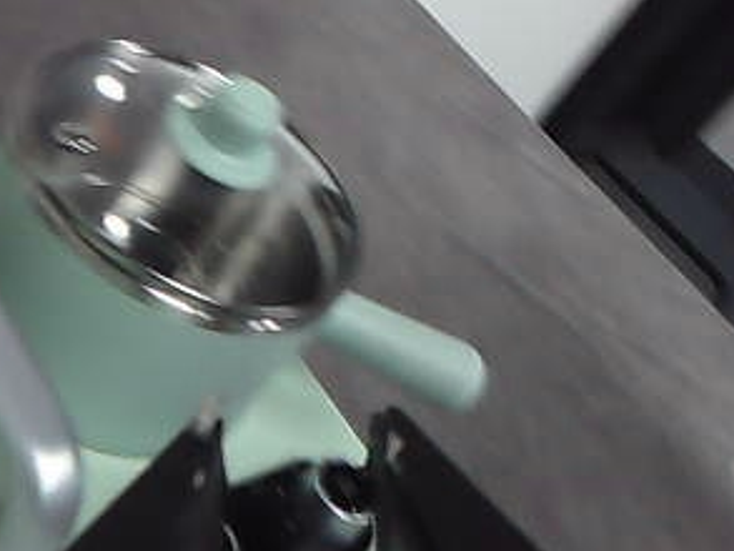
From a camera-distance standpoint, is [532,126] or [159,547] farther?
[532,126]

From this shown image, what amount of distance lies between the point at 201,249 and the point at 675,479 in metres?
0.47

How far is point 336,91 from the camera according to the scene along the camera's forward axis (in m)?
0.91

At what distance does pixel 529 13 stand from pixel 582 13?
0.435ft

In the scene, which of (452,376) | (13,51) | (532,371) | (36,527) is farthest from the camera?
(532,371)

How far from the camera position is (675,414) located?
0.85 m

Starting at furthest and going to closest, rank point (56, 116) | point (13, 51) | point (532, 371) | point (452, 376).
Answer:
1. point (532, 371)
2. point (13, 51)
3. point (452, 376)
4. point (56, 116)

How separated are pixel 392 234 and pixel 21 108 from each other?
0.41m

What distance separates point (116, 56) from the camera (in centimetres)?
48.1

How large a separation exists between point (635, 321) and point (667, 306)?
2.48 inches

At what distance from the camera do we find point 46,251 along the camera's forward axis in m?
0.41

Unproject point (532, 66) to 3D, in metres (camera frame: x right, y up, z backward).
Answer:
(0.234, 0.297, -1.609)

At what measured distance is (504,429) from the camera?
72.2 centimetres

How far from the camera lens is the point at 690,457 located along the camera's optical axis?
81.6 centimetres

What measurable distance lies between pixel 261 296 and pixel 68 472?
108 millimetres

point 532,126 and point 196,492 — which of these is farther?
point 532,126

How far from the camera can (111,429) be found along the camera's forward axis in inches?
17.38

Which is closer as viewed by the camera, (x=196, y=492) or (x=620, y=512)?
(x=196, y=492)

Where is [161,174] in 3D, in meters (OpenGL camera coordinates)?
(-0.080, 0.039, -0.437)

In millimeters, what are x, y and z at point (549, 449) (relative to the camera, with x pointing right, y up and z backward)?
(114, -108, -732)

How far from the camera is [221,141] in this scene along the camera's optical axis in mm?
436

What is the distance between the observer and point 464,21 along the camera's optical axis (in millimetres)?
1382

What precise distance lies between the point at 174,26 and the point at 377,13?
291mm
